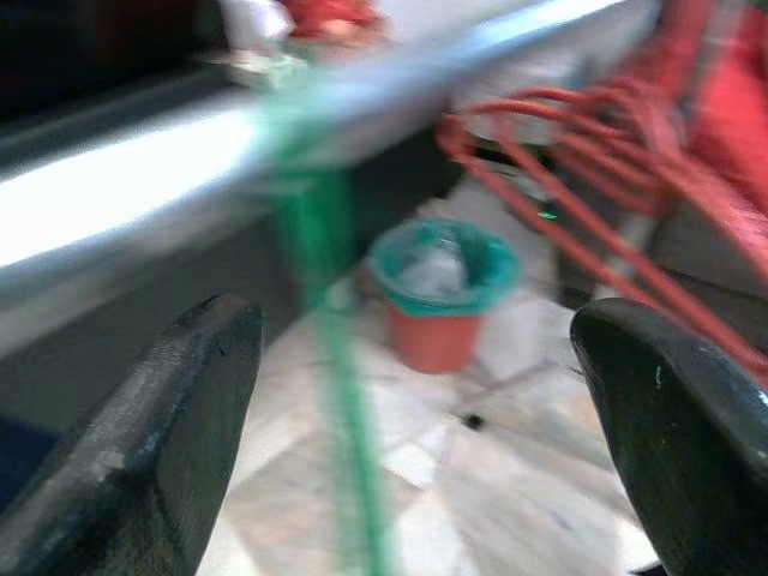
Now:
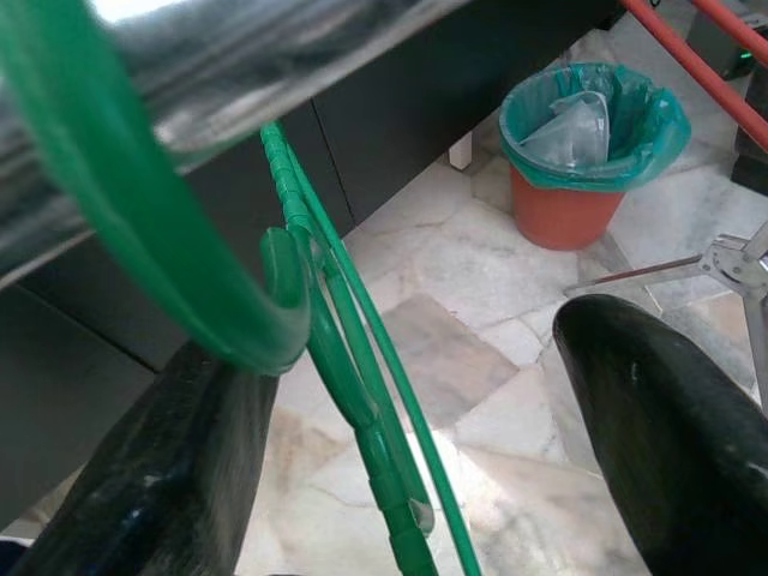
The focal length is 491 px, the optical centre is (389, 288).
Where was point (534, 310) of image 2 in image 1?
[426, 431]
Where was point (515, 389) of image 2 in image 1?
[419, 510]
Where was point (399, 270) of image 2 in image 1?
[293, 409]
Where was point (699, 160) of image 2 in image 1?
[533, 291]
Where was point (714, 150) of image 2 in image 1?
[544, 284]
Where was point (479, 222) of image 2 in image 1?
[364, 356]
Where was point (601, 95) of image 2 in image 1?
[451, 242]
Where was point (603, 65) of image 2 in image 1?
[448, 221]
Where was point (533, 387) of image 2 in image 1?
[435, 504]
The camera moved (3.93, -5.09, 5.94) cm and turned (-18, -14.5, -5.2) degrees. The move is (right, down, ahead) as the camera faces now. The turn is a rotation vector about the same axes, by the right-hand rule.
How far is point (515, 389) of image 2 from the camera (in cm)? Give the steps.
Same point in image 1: (419, 510)
Lens distortion: small
Corrected for the turn = (419, 510) rotated by (18, 14.5, 5.2) degrees = (528, 355)
Shift in y = 355 - 389 = -34 px
Pixels from centre = 355 - 288 = 67 px
Depth = (focal length · move down - pixels from centre · move ahead) / shift = (491 · (-5.09) - 67 · 5.94) / (-34) = (-2499.19 - 397.98) / (-34) = -2897.17 / (-34) = 85.2 cm
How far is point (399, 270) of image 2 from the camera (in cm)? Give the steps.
Same point in image 1: (293, 409)
Lens distortion: small
Corrected for the turn = (293, 409) rotated by (18, 14.5, 5.2) degrees = (417, 248)
Shift in y = 248 - 270 = -22 px
Pixels from centre = 248 - 288 = -40 px
Depth = (focal length · move down - pixels from centre · move ahead) / shift = (491 · (-5.09) - (-40) · 5.94) / (-22) = (-2499.19 - (-237.6)) / (-22) = -2261.59 / (-22) = 102.8 cm
